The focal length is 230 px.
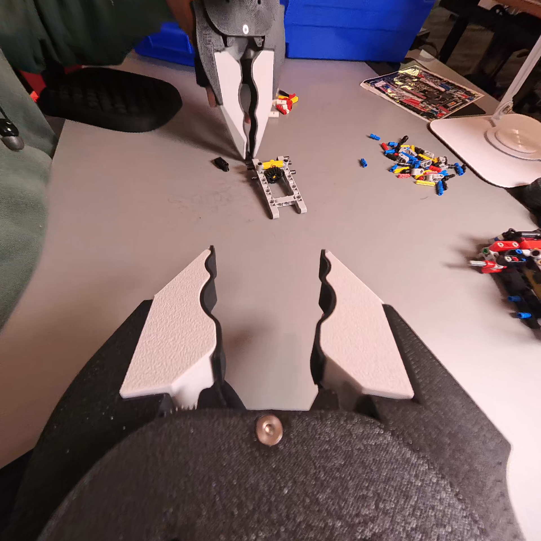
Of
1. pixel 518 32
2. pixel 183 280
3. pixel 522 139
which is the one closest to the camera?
pixel 183 280

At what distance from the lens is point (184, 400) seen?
65 millimetres

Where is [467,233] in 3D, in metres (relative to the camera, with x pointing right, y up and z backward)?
(0.226, 0.043, -0.262)

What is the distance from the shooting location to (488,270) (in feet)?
0.74

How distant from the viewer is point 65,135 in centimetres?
29.9

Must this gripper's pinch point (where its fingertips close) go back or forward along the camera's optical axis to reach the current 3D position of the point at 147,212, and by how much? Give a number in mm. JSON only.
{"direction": "forward", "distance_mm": 91}

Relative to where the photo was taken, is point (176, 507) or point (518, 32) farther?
point (518, 32)

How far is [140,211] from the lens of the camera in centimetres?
24.4

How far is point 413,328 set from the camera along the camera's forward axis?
0.654 ft

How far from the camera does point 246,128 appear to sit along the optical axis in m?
0.33

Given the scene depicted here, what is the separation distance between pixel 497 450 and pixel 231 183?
33.1 cm

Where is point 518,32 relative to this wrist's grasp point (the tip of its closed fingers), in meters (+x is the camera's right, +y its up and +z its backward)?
(1.342, 1.272, -1.076)

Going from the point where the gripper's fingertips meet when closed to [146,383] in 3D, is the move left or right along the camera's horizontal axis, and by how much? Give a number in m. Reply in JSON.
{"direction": "left", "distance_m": 0.034}

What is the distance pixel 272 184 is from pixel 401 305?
19.5 cm

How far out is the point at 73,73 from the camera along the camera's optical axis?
34.7cm

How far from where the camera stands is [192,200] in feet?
0.85

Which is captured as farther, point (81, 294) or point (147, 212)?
point (147, 212)

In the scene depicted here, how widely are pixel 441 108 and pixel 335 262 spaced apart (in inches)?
19.71

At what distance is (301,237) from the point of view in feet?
0.80

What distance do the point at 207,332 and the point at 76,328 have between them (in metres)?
0.17

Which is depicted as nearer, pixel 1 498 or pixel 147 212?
pixel 1 498

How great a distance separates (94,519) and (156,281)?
185mm

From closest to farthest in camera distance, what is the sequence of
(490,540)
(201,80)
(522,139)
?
(490,540) → (201,80) → (522,139)

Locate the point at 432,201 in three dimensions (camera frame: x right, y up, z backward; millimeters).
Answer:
(203, 87, -285)

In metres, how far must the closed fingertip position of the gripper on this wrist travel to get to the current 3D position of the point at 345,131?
0.31

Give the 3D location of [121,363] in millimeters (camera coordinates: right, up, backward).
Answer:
(-44, -27, -67)
